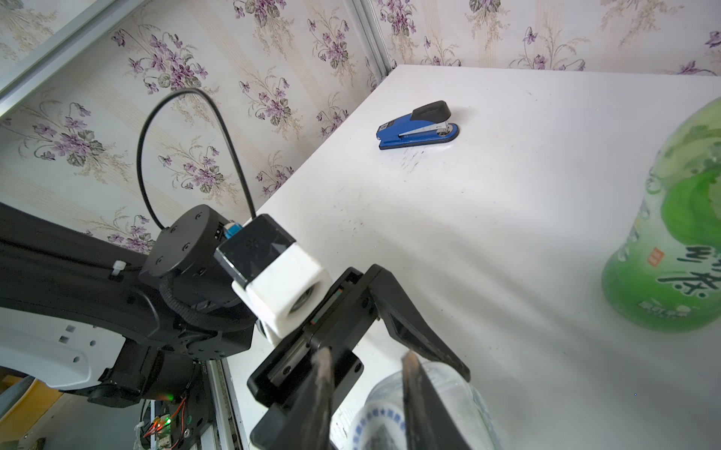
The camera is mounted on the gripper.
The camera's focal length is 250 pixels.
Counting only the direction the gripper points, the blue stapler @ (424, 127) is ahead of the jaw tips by 413 millimetres.
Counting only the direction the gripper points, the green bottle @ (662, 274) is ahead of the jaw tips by 77 millimetres.
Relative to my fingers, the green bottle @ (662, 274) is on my right.
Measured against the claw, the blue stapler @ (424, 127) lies right.
